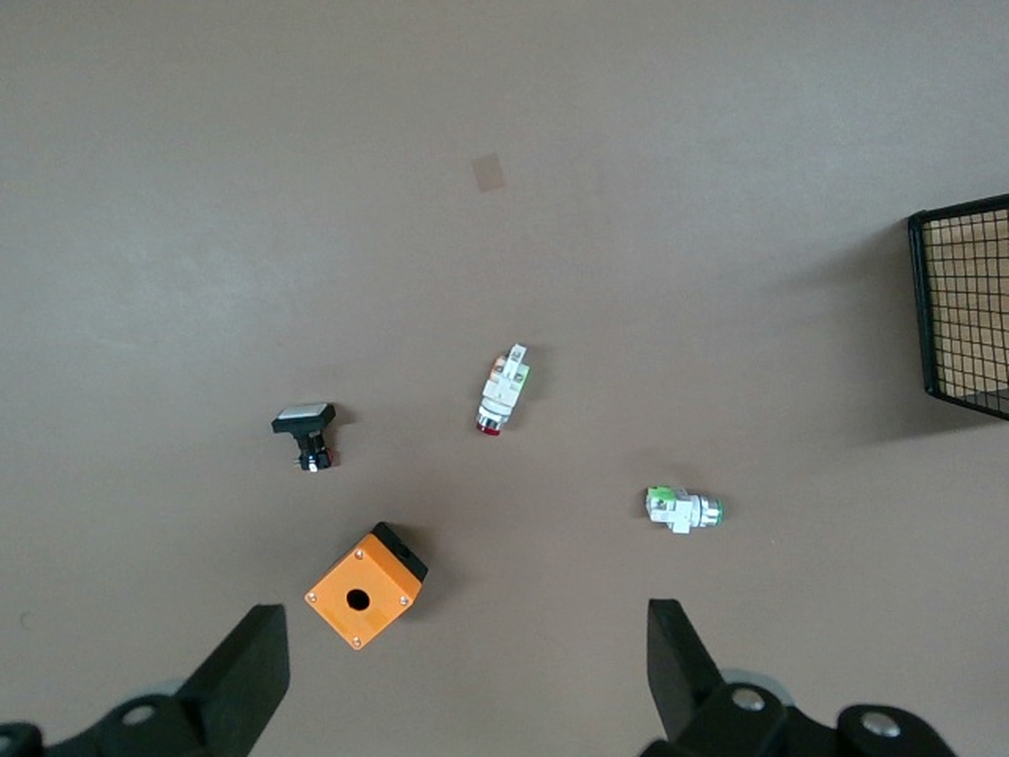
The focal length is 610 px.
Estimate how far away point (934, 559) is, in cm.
55.6
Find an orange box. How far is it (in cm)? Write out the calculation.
Pixel: (372, 584)
Edges: (331, 625), (408, 551)
Size in the image = √((408 − 331)² + (625 − 551)²) = 107 px
Physical size ≈ 9.6 cm
Distance from the camera = focal length × physical size / size in the image = 610 × 9.6 / 107 = 54.7 cm
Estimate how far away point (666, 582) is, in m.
0.588
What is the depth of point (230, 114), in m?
0.550
